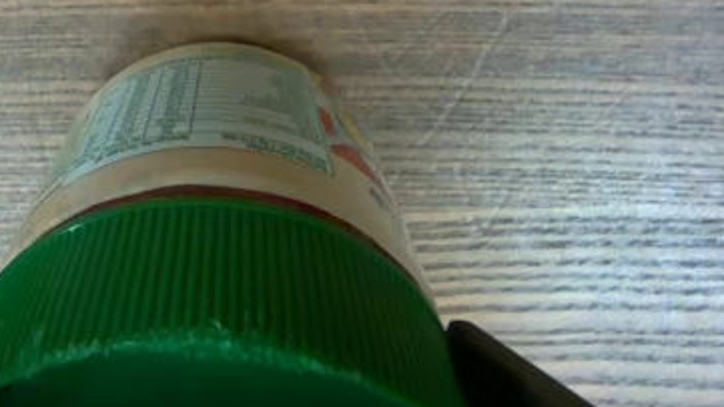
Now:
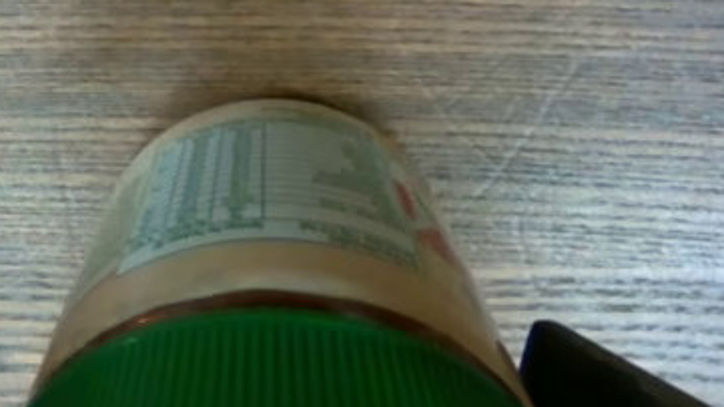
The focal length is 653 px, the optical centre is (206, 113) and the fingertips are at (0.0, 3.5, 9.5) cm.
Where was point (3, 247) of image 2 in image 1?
out of view
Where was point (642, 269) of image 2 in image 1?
[572, 208]
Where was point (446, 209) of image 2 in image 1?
[393, 156]
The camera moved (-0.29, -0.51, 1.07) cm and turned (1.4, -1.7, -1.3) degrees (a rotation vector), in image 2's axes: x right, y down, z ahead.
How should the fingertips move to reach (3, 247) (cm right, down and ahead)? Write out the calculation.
In image 1: out of view, so can't triangulate
Depth: about 14.4 cm
Right of the camera = (x - centre x) * depth / focal length = (3 - 206) * 14.4 / 653 = -4.5 cm
Down from the camera = (y - centre y) * depth / focal length = (247 - 113) * 14.4 / 653 = 3.0 cm
From the fingertips = (right, down, depth) - fingertips = (-4.5, 3.0, 14.4) - (0.0, 3.5, 9.5) = (-4.5, -0.5, 4.9) cm
Between the fingers? no
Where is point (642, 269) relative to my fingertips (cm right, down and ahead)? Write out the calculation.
In image 1: (572, 208)
Lens distortion: small
Without the rotation = (572, 208) rotated by (-1.4, 1.7, 1.3) degrees = (597, 235)
Parallax in x = 597 - 642 = -45 px
Pixels from centre = 597 - 206 = 391 px
Depth = (focal length * move right - pixels from centre * move ahead) / parallax = (653 * (-0.29) - 391 * 1.07) / (-45) = (-189.37 - 418.37) / (-45) = -607.74 / (-45) = 13.5 cm
Right of the camera = (x - centre x) * depth / focal length = (642 - 206) * 13.5 / 653 = 9.0 cm
Down from the camera = (y - centre y) * depth / focal length = (269 - 113) * 13.5 / 653 = 3.2 cm
From the fingertips = (right, down, depth) - fingertips = (9.0, 3.2, 13.5) - (0.0, 3.5, 9.5) = (9.0, -0.3, 4.0) cm
Between the fingers? no
